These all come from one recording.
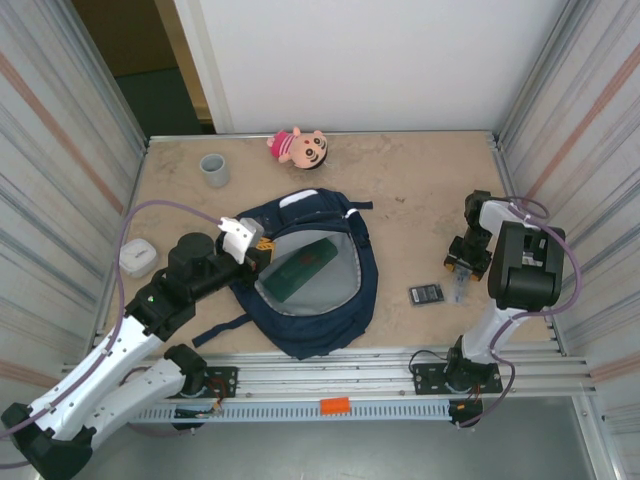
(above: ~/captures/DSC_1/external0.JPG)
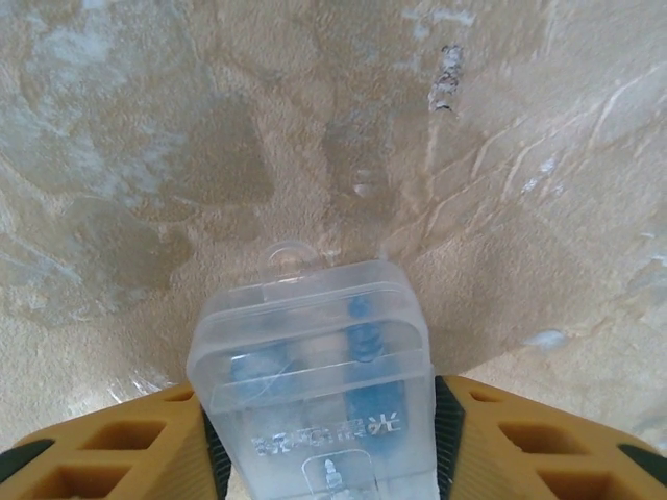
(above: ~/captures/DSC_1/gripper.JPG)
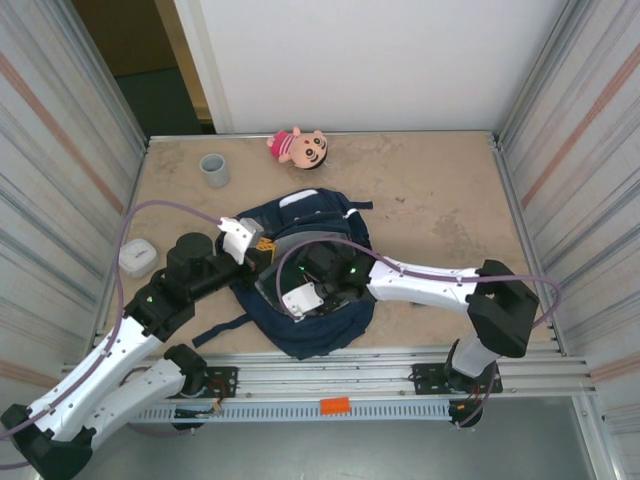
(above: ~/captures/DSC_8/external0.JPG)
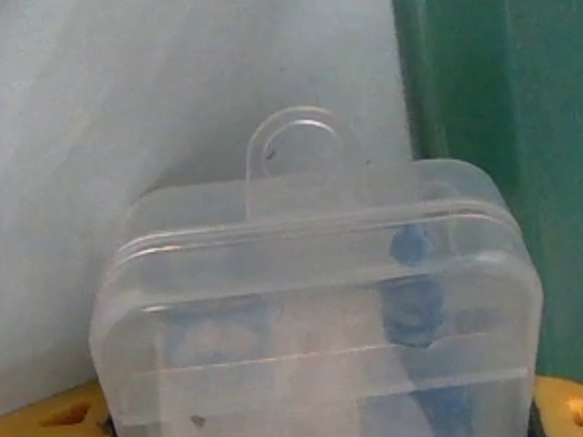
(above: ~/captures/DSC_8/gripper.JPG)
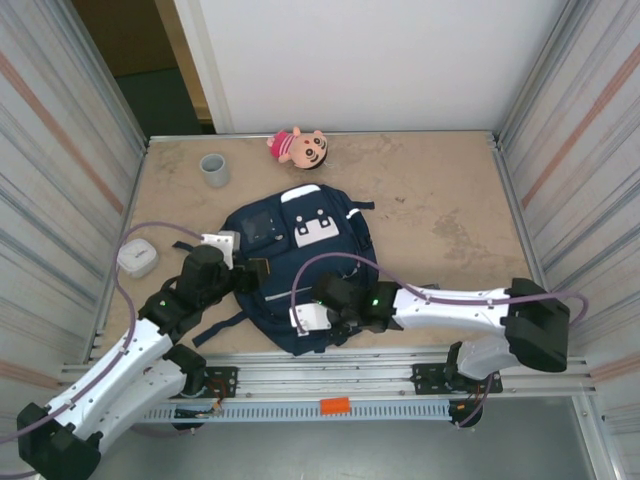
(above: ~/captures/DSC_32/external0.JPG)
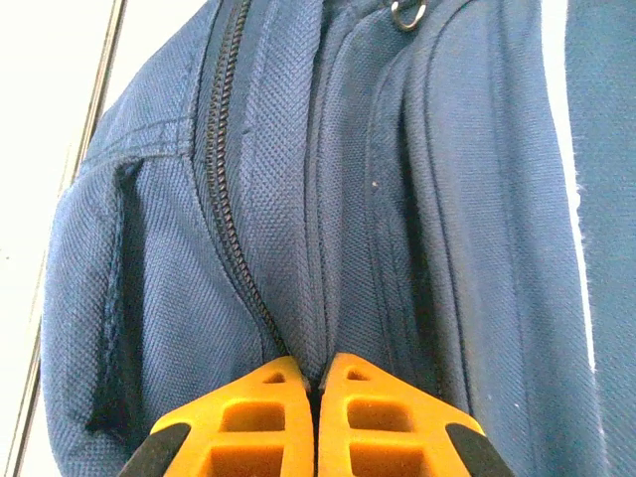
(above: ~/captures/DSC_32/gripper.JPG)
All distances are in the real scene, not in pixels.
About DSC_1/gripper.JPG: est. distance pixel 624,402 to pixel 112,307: 12.7 cm
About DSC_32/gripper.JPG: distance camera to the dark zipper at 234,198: 9.5 cm
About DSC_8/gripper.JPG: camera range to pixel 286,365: 7.4 cm
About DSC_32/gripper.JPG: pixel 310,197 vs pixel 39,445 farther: pixel 39,445
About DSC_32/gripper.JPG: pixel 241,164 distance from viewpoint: 9.4 cm
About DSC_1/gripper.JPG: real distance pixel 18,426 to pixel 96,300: 4.5 cm
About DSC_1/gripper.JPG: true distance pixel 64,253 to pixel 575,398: 12.1 cm
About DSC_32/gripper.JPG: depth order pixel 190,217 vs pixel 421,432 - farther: pixel 190,217
